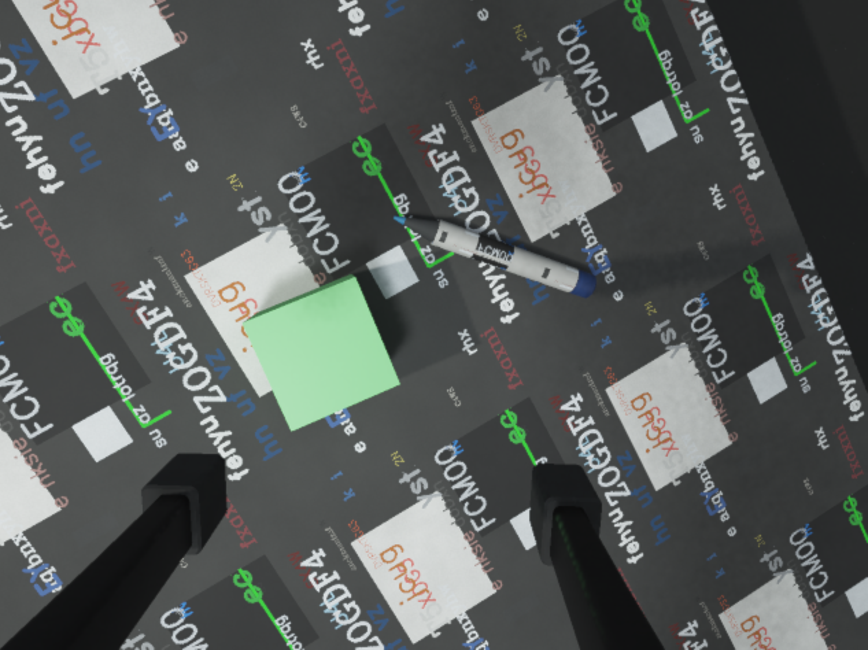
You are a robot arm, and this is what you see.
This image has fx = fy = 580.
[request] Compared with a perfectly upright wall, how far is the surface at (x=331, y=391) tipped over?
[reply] 90 deg.
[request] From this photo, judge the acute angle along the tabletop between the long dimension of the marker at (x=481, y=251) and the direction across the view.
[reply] 19 deg.
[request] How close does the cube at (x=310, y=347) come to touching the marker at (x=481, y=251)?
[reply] 3.2 centimeters.
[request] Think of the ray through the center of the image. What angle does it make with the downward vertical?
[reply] 12 deg.
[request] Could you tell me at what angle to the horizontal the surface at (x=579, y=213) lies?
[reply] 0 deg.
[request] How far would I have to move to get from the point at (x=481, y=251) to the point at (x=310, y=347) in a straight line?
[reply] 9.3 centimeters.
